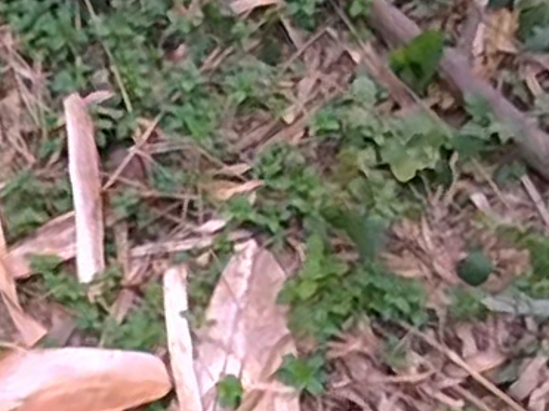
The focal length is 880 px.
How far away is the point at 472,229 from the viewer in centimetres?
170.3

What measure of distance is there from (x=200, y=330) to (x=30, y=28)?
80.9cm

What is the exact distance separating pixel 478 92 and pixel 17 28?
100.8cm

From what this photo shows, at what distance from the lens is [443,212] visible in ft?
5.777

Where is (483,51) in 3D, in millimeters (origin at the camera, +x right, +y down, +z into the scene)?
(460, -341, 1933)

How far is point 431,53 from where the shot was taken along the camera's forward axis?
1.810 m

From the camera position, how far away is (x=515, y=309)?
5.235ft

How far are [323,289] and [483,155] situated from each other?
502 millimetres

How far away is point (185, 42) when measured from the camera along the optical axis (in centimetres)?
192.2

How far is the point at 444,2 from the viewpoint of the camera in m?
2.022

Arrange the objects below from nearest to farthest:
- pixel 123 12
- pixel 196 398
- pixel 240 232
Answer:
1. pixel 196 398
2. pixel 240 232
3. pixel 123 12

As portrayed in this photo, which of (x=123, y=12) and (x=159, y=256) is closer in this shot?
(x=159, y=256)

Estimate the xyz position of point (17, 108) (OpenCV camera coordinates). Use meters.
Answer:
(-0.543, -0.204, 1.849)

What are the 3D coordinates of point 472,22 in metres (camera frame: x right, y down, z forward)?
(0.438, -0.404, 1.935)

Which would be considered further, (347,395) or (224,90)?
(224,90)

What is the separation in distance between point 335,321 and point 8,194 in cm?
67.0

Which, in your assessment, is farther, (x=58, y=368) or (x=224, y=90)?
(x=224, y=90)

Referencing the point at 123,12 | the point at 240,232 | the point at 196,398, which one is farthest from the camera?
the point at 123,12

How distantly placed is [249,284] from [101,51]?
629mm

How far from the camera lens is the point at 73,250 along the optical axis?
66.00 inches

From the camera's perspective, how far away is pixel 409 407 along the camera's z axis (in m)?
1.557

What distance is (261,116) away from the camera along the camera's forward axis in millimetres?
1817

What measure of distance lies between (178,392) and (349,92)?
71.1 centimetres
